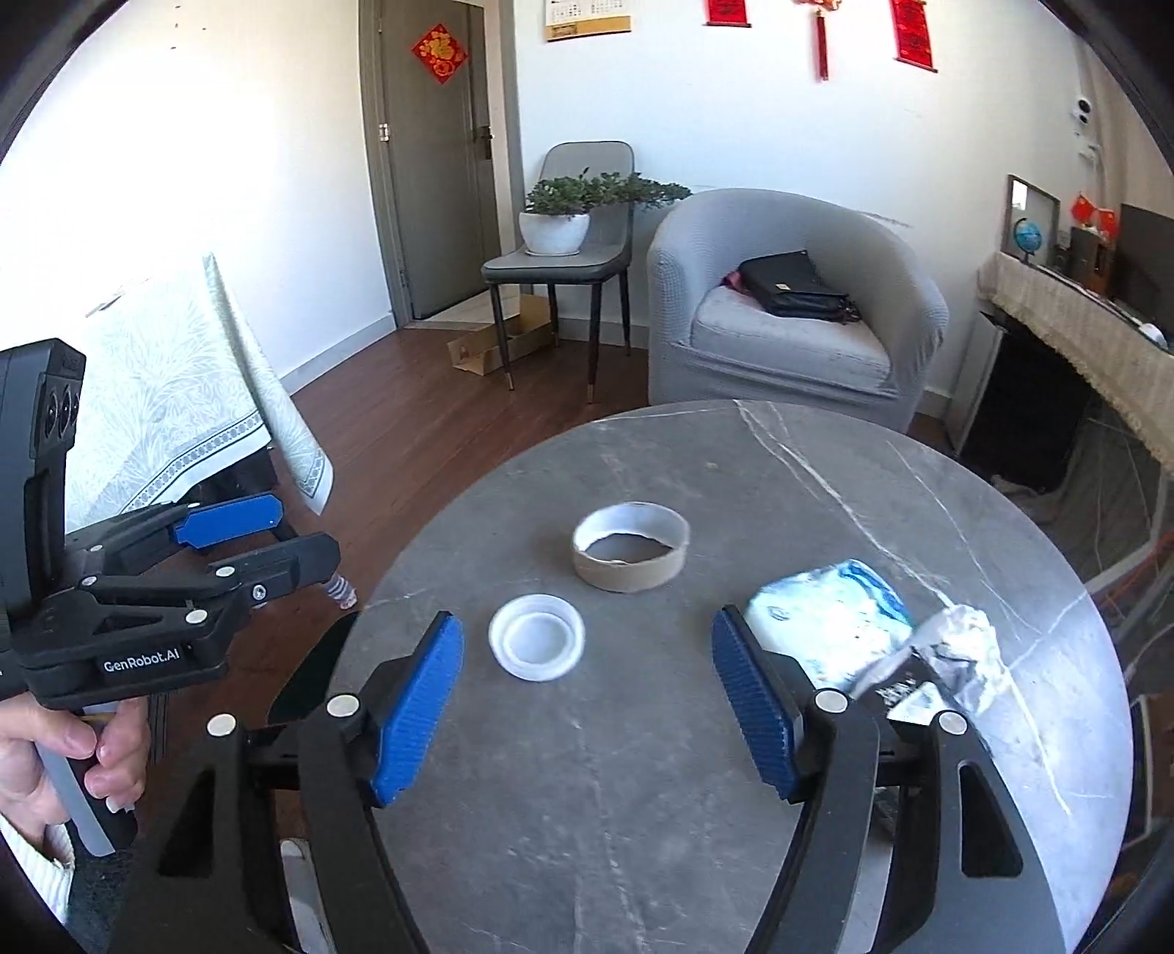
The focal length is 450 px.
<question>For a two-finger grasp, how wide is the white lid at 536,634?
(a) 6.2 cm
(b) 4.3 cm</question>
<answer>(b)</answer>
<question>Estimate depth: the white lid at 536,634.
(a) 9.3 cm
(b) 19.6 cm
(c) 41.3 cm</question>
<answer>(b)</answer>
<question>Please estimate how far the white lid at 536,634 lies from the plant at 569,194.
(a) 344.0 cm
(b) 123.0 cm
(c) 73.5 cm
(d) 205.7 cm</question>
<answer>(b)</answer>
